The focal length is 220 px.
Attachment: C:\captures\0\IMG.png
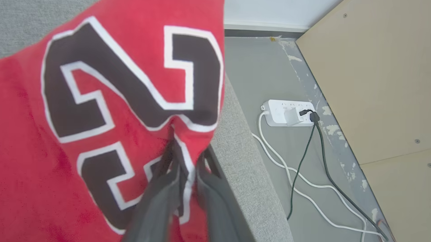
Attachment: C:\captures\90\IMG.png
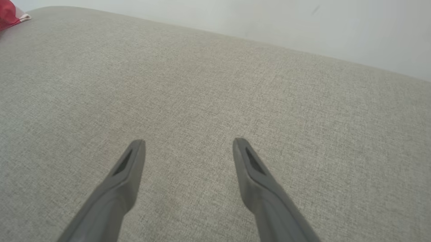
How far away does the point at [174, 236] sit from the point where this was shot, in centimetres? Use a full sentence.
The range from the camera to the point at [174, 236] is 12.4 cm.
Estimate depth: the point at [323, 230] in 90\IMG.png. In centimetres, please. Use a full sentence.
The point at [323, 230] in 90\IMG.png sits 12.8 cm from the camera.
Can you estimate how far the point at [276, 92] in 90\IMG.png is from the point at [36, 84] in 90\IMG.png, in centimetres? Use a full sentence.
The distance separating the point at [36, 84] in 90\IMG.png and the point at [276, 92] in 90\IMG.png is roughly 25.3 cm.
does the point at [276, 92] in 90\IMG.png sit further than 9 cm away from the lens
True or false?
True
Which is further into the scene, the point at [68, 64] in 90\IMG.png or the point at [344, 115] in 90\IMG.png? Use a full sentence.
Ranking the point at [68, 64] in 90\IMG.png and the point at [344, 115] in 90\IMG.png by depth, the farther comes out as the point at [68, 64] in 90\IMG.png.
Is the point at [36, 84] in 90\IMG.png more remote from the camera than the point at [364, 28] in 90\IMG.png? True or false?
False
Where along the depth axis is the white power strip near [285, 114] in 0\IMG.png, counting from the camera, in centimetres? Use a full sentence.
By my estimate, the white power strip near [285, 114] in 0\IMG.png is 76.8 cm from the camera.
